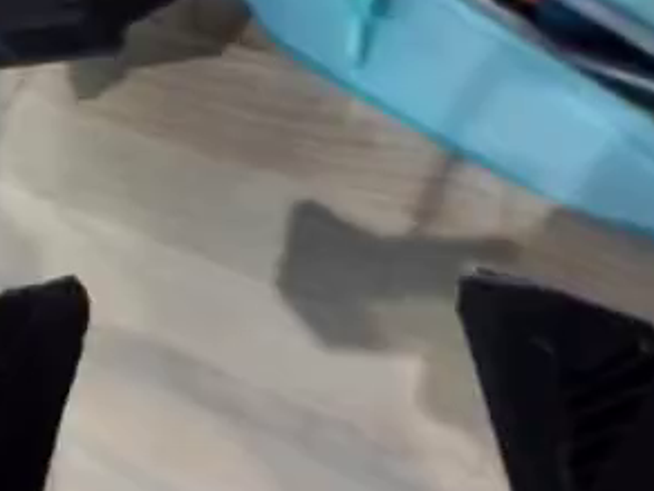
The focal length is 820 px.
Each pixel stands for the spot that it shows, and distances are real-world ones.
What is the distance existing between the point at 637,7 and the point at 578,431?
0.376 ft

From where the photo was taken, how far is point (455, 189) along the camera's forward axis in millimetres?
316

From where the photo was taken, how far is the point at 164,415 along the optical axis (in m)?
0.373

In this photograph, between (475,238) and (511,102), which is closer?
(511,102)

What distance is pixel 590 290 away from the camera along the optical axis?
30.6 centimetres

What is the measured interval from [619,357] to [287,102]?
211 mm

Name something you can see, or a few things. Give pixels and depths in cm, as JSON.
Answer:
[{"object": "bag", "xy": [592, 48], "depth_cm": 23.0}]

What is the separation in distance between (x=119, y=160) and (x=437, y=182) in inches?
5.62

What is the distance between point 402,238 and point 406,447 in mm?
86

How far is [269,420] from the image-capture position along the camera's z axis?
356 mm

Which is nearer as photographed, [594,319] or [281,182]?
[594,319]

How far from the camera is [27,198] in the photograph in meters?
0.381

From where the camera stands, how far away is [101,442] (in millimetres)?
387

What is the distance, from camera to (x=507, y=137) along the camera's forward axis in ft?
0.837

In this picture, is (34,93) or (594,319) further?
(34,93)

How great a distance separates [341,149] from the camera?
32.8 cm

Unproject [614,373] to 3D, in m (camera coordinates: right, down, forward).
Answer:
(0.050, 0.022, 0.146)

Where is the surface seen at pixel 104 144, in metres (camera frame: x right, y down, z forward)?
(-0.101, -0.046, 0.363)
